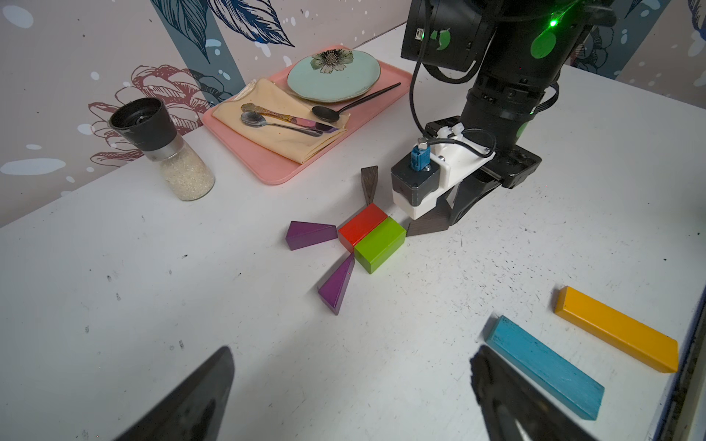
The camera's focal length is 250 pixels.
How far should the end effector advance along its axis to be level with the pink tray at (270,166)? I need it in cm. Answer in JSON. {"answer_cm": 34.3}
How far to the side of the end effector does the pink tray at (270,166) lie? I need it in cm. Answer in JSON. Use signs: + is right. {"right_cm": -13.5}
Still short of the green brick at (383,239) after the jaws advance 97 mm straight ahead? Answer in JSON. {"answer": true}
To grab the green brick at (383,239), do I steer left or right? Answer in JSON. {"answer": "right"}
